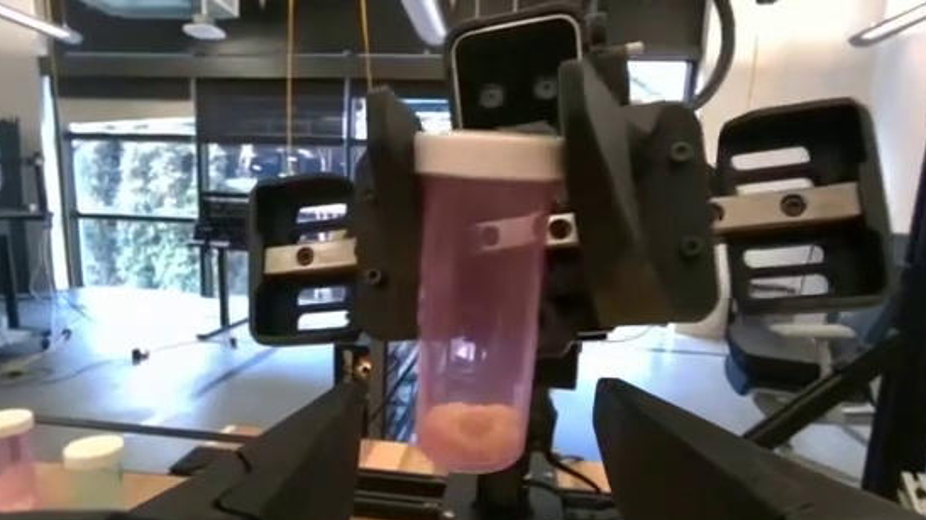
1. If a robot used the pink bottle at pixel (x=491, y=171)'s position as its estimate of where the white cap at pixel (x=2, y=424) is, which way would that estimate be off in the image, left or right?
right
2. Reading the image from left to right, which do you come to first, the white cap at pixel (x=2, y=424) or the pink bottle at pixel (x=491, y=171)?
the white cap
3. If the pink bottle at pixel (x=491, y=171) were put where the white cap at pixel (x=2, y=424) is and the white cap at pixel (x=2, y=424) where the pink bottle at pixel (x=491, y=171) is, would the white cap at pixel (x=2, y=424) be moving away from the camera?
no
